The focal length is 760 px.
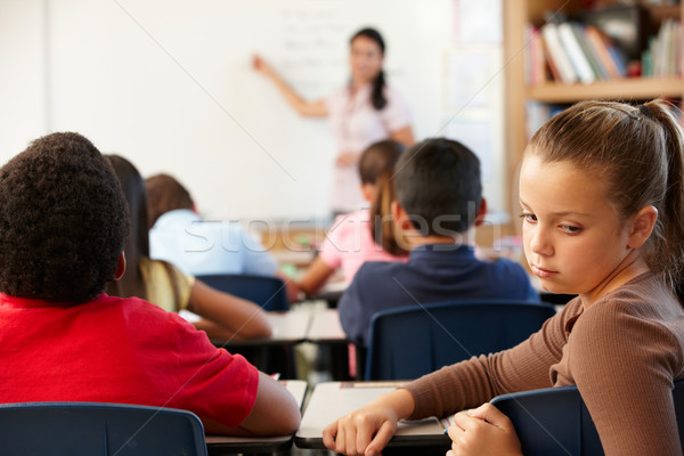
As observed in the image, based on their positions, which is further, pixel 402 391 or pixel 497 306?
pixel 497 306

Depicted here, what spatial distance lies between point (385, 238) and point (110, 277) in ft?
4.58

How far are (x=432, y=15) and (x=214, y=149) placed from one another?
64.1 inches

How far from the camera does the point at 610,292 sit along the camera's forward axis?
3.12 ft

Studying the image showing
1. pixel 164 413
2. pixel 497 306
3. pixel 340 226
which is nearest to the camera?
pixel 164 413

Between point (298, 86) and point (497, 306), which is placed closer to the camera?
point (497, 306)

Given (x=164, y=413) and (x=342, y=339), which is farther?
(x=342, y=339)

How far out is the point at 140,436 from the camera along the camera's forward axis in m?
0.95

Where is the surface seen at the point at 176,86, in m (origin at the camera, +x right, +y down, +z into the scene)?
(-1.05, -0.89, 4.77)

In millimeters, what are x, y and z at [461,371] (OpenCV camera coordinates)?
(191, 229, 1214)

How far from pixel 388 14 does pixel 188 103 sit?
1381 millimetres

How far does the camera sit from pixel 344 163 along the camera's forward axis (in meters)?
4.80

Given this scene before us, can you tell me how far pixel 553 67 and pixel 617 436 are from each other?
396cm

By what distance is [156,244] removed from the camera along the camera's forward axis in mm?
2559

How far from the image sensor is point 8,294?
1063 millimetres

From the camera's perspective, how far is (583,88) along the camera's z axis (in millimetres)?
4371

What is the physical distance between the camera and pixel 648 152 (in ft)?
3.24

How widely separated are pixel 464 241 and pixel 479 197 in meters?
0.17

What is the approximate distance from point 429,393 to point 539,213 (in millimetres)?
357

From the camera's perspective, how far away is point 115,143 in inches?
188

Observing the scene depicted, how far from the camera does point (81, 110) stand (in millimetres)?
4766

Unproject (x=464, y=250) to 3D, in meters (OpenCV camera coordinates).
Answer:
(0.31, 0.06, 1.91)

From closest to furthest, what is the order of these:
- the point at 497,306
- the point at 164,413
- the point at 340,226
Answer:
the point at 164,413 < the point at 497,306 < the point at 340,226
